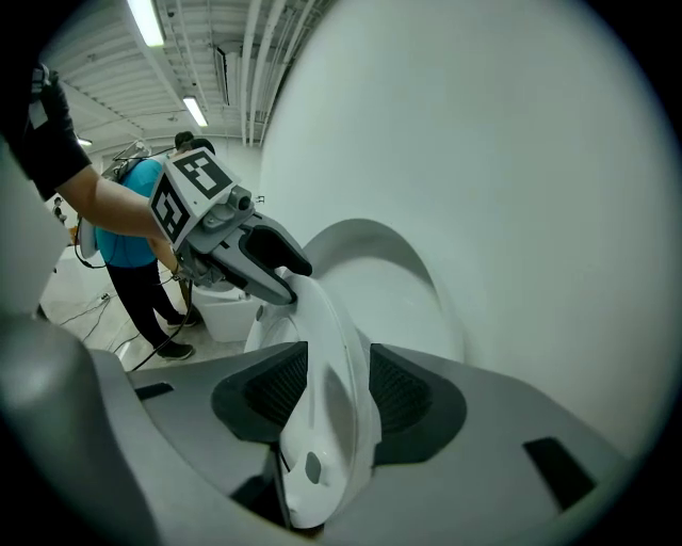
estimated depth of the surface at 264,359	2.6 in
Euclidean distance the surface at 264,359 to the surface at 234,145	202.2 in
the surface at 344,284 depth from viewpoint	9.1 in
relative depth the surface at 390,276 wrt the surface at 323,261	-4.0 in
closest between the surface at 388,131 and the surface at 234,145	the surface at 388,131
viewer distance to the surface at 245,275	5.6 in
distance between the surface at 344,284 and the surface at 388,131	10.0 in
